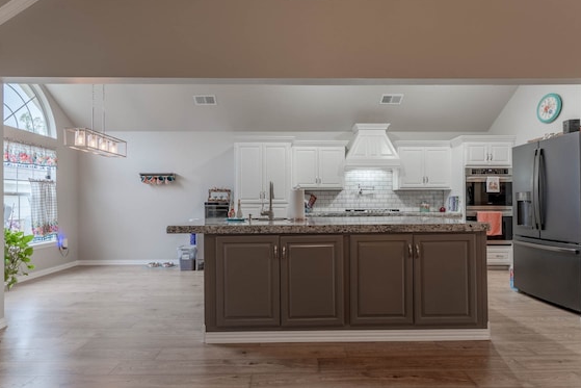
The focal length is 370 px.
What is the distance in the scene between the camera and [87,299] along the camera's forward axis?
178 inches

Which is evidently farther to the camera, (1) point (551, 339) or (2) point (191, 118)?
(2) point (191, 118)

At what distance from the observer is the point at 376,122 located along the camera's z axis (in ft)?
22.9

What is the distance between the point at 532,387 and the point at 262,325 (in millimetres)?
1877

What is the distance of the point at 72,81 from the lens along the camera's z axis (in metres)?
3.48

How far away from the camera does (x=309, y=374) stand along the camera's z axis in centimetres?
247

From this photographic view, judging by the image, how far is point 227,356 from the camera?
2.78 meters

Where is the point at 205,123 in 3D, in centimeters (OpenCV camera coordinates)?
(-158, -131, 693)

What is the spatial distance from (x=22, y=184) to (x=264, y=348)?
16.4ft

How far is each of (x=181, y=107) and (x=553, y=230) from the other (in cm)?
574

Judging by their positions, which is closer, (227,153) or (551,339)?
(551,339)

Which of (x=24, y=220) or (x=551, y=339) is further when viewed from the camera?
(x=24, y=220)

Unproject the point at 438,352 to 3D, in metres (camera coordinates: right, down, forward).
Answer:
(1.11, 1.19, 2.80)

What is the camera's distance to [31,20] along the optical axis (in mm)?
3397

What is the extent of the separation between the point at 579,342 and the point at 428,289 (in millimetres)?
1276

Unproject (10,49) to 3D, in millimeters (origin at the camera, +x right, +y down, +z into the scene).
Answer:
(-2518, -1301, 3393)

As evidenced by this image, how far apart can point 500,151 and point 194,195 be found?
5.57m

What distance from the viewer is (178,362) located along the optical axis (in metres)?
2.68

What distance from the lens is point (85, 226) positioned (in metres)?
7.06

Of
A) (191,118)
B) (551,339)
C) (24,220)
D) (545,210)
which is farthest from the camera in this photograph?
(191,118)

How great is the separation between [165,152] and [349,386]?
232 inches

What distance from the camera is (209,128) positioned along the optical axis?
277 inches

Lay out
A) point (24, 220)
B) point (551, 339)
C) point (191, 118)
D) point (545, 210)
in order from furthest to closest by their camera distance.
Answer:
point (191, 118) → point (24, 220) → point (545, 210) → point (551, 339)
